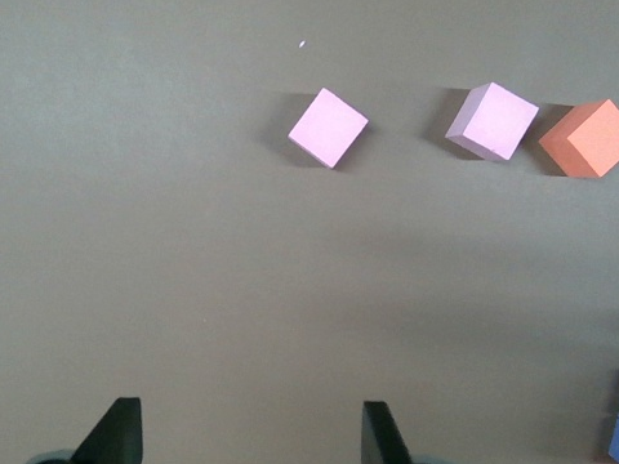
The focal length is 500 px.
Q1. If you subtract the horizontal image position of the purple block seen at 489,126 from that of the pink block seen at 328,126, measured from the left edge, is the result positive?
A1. no

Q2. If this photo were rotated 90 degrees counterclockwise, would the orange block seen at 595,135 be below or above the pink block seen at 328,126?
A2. above

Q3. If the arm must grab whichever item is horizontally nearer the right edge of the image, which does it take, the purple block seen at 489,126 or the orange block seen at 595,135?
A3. the orange block

